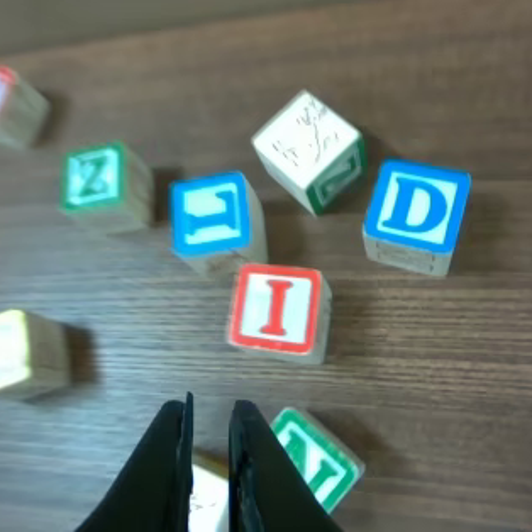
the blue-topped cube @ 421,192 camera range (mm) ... 189
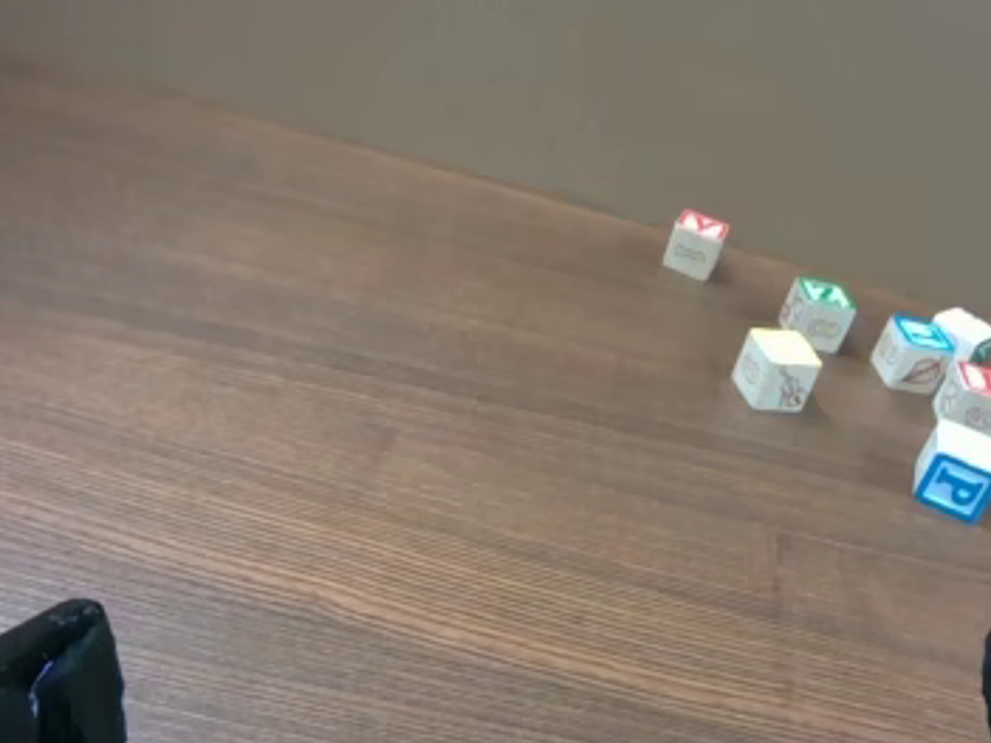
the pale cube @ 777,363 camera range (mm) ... 454
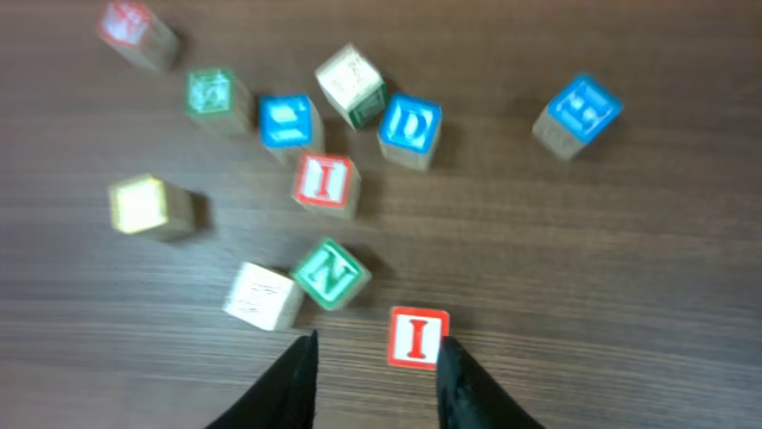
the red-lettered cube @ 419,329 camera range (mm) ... 198
